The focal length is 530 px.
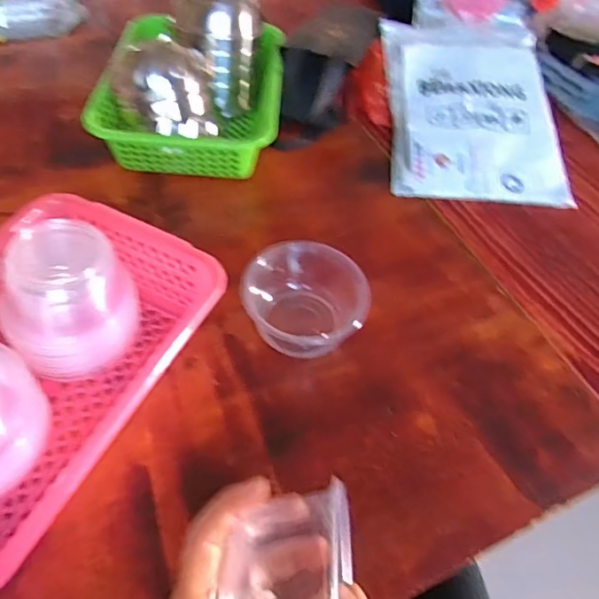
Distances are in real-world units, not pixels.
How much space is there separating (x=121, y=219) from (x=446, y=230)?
362 millimetres

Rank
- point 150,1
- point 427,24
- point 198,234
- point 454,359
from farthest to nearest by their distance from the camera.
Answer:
point 150,1
point 427,24
point 198,234
point 454,359

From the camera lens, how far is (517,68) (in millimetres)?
737

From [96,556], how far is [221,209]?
1.223 ft

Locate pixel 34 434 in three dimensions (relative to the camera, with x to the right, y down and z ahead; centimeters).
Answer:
(-21.7, 10.9, 43.5)

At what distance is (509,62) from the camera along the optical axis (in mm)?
744

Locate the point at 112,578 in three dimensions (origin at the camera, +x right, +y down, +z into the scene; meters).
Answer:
(-0.136, 0.200, 0.398)

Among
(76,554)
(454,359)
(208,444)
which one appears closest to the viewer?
(76,554)

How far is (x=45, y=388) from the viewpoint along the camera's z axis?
47.4 centimetres

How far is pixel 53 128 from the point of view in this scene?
26.92 inches

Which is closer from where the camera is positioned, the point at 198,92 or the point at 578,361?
the point at 578,361

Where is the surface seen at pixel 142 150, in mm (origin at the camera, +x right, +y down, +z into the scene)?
(-184, -175, 600)

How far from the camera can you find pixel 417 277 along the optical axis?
57.2cm

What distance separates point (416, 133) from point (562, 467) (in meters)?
0.428

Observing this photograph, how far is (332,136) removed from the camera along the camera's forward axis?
0.701 metres

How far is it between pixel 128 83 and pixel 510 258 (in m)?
0.483

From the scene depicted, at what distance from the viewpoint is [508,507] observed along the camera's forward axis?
45.1 centimetres

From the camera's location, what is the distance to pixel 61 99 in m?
0.715

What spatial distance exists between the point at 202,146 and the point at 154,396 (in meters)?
0.291

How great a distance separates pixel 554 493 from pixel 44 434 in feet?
1.389

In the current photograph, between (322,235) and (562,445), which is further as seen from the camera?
(322,235)

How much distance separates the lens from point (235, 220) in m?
0.619
